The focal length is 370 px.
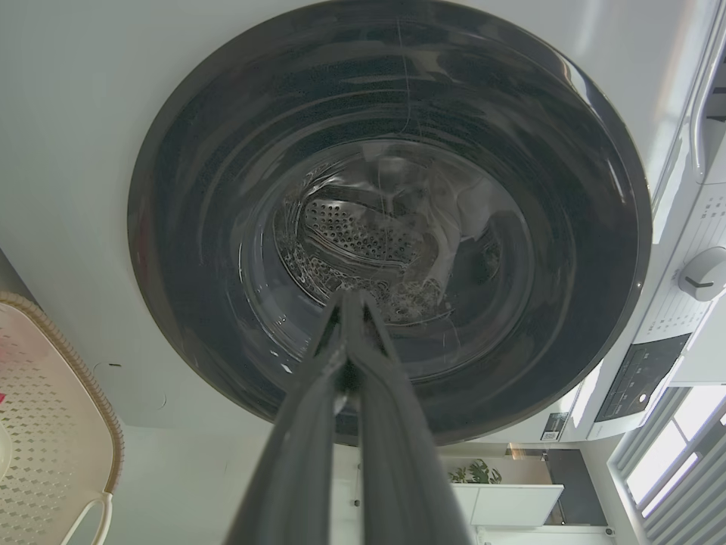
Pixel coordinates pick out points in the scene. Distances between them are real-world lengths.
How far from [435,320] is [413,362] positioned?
0.217 feet

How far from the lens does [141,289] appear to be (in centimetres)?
37.3

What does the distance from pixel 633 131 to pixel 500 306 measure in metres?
0.190

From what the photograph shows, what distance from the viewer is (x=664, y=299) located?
40.2 centimetres

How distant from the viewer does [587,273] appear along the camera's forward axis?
1.079 feet

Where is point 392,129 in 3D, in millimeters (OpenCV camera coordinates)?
(24, -117, 307)

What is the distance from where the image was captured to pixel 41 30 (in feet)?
0.925

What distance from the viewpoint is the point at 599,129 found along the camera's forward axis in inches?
10.75

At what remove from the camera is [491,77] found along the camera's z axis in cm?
27.3

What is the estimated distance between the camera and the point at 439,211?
14.57 inches

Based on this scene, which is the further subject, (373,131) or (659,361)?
(659,361)

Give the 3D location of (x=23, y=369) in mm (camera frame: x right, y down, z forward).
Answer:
(-375, 106, 371)

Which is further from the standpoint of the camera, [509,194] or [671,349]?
[671,349]

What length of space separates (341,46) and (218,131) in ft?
0.383

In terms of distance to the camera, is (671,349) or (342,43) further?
(671,349)

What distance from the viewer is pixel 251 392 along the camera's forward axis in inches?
17.56

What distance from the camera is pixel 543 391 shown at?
409mm

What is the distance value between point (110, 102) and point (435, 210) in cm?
30.8

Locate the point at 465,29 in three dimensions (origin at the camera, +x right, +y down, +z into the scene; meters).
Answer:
(0.071, -0.169, 0.262)

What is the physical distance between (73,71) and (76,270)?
0.217 meters

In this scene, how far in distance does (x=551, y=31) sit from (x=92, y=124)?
0.380 meters
